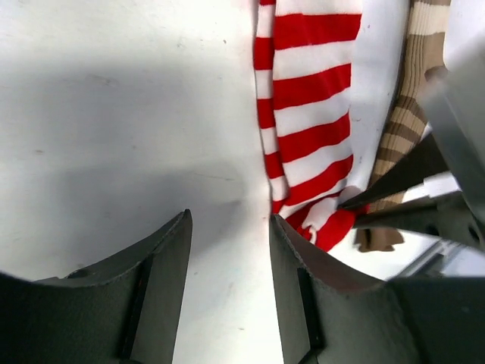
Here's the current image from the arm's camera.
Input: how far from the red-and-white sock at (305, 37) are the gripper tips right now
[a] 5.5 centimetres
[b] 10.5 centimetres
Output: b
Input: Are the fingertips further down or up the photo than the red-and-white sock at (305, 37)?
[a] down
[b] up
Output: a
